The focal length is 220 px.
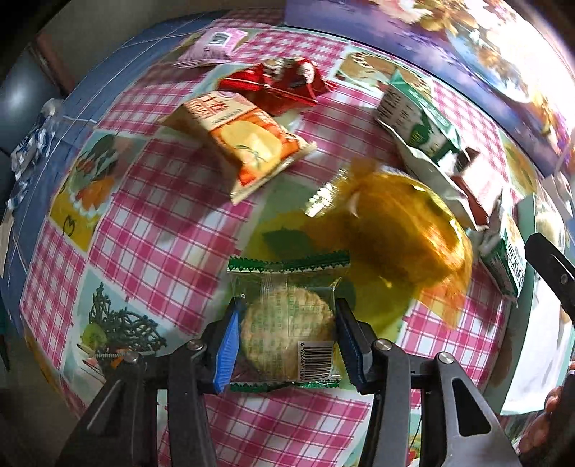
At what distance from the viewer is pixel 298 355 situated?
0.097 metres

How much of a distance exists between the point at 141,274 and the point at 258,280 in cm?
9.1

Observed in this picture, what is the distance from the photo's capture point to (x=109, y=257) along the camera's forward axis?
5.20 inches

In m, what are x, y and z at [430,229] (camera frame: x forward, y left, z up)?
(0.096, -0.074, 0.009)

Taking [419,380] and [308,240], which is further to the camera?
[308,240]

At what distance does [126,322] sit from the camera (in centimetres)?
12.2

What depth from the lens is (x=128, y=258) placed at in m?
0.132

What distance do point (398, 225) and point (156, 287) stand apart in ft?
0.497

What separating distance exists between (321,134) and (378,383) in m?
0.165

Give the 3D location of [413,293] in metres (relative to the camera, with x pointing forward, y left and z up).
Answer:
(0.129, -0.085, -0.031)

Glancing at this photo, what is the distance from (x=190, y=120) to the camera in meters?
0.116

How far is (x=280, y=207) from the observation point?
0.141 m

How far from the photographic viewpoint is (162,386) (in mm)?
60

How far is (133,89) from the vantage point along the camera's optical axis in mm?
178

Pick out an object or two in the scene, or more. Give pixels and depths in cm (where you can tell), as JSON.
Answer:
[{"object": "clear green-edged cracker packet", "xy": [288, 327]}, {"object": "yellow transparent bag", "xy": [406, 237]}, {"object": "orange chip packet", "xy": [244, 144], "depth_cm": 11.2}, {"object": "green-white pack", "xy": [417, 122], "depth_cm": 12.5}, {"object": "pink packet", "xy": [214, 45]}, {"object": "checked tablecloth", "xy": [173, 230], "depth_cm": 13.7}]

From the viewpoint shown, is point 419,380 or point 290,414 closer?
point 419,380

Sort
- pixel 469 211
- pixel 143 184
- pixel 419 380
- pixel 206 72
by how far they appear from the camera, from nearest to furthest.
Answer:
pixel 419 380
pixel 469 211
pixel 143 184
pixel 206 72

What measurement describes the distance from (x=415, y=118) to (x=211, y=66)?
222 mm
